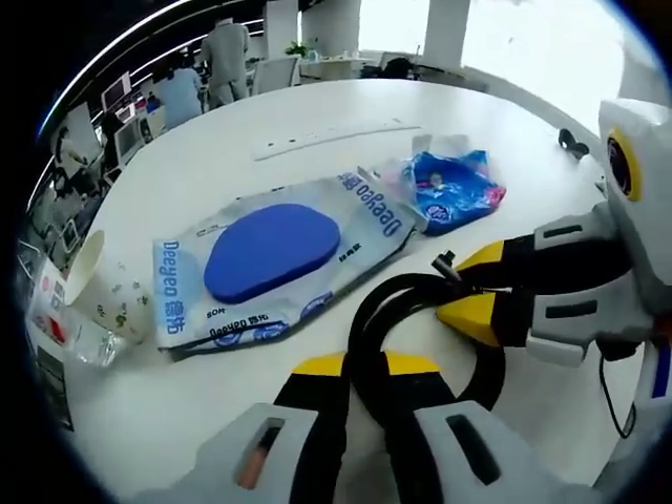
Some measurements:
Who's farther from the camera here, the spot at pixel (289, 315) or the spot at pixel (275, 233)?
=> spot at pixel (275, 233)
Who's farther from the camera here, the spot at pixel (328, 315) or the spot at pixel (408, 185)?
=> spot at pixel (408, 185)
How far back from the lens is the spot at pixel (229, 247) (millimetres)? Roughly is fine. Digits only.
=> 154
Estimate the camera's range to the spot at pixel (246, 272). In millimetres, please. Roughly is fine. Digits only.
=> 143
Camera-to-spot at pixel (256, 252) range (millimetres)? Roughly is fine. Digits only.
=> 152
